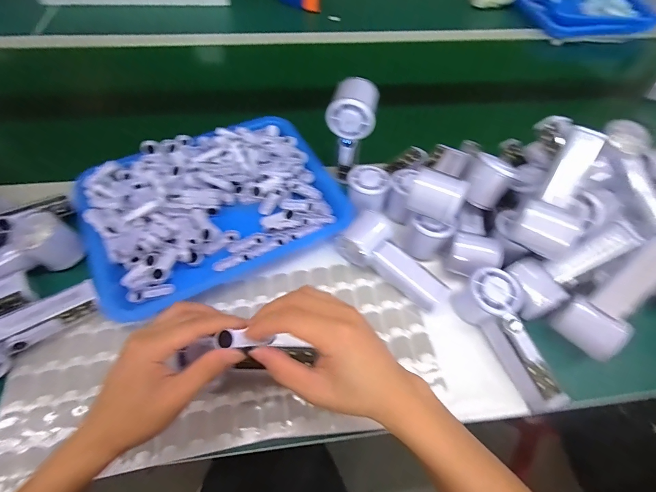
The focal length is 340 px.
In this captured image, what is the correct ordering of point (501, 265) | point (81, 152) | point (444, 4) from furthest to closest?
point (444, 4), point (81, 152), point (501, 265)

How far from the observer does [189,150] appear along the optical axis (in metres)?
0.509

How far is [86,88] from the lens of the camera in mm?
779

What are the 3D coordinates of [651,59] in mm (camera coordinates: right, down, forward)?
(979, -565, 1019)

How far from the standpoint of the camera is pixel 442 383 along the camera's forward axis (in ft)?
1.273

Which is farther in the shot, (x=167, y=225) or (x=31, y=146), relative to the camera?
(x=31, y=146)

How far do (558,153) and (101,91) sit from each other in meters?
0.967

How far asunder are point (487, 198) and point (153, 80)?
92.6cm

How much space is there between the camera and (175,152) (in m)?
0.504

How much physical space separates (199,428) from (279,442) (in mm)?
85

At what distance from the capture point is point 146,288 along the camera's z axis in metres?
0.418

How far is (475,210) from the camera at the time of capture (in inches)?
19.06

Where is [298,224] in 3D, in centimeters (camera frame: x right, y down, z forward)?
(-4.3, -3.1, 48.5)

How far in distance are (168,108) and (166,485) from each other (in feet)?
3.428

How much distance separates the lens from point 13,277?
40.2 centimetres

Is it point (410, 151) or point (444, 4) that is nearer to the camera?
point (410, 151)

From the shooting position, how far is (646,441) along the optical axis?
19.57 inches

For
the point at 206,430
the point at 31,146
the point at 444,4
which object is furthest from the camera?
the point at 444,4

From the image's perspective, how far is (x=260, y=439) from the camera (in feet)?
1.145

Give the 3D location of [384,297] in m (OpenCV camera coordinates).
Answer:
(0.073, 0.067, 0.440)

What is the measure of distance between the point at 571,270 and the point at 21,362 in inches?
25.09

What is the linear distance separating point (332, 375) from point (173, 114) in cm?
108.7

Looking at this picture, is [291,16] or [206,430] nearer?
[206,430]
